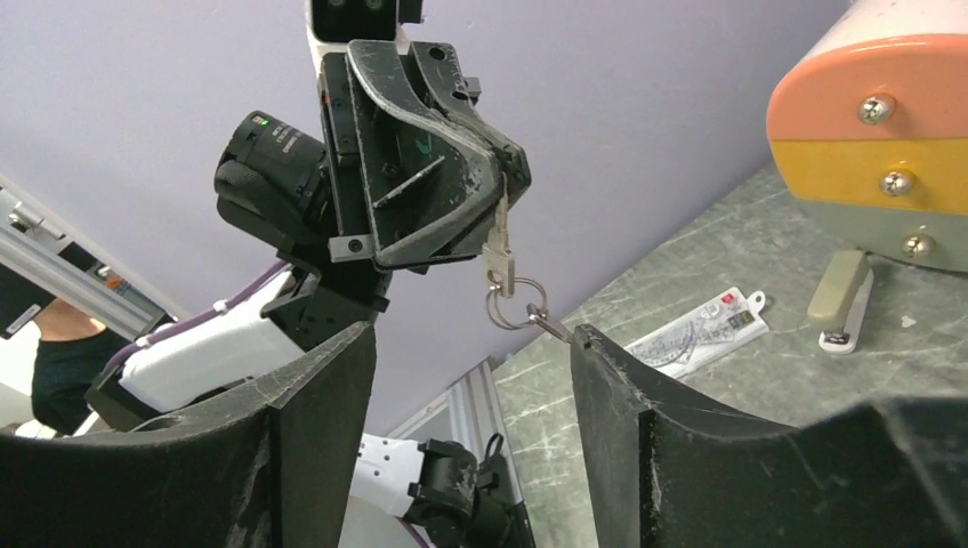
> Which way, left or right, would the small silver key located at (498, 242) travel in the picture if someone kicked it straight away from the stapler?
left
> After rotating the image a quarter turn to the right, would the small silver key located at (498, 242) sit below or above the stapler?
above
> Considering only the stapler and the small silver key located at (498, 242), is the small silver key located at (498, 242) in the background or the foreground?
the foreground
